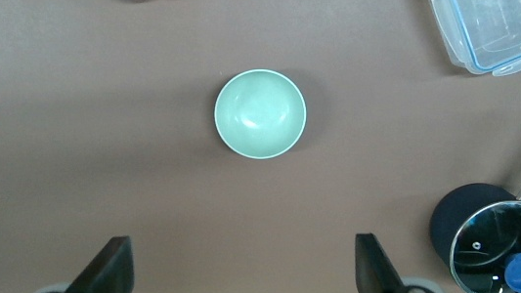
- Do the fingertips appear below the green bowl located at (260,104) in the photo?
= yes
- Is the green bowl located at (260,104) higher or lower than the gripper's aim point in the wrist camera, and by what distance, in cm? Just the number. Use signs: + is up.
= 0.4
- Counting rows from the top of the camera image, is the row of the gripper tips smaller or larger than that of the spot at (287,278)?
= smaller
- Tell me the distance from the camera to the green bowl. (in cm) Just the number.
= 60.4
